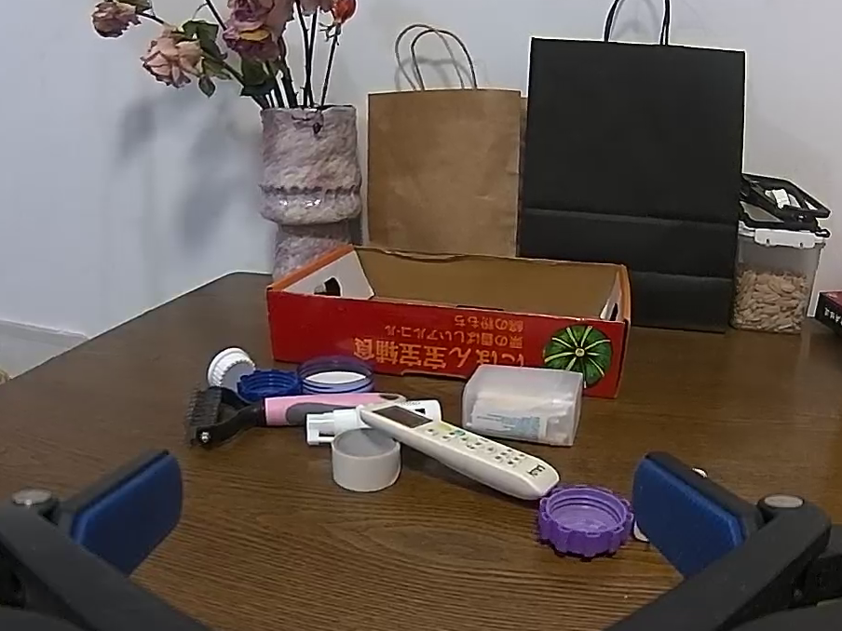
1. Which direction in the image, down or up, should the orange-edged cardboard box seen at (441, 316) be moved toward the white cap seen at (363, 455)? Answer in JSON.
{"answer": "down"}
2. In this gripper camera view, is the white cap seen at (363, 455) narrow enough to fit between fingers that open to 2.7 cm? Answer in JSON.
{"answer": false}
